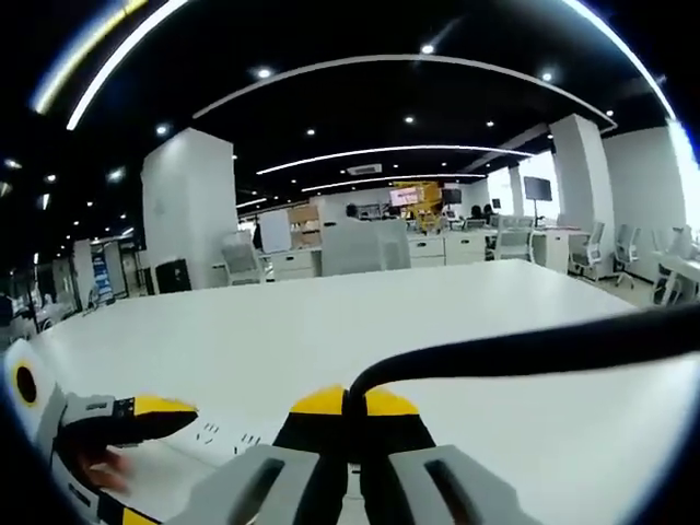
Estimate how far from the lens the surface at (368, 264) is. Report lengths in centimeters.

About 115.5 centimeters

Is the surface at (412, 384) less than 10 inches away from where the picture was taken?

Yes

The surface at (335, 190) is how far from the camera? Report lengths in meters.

About 5.056 meters

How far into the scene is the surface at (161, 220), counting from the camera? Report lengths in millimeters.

About 2027 millimeters

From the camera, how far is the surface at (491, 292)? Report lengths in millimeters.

About 387 millimeters

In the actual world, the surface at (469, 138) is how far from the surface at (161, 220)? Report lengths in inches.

About 219.4 inches

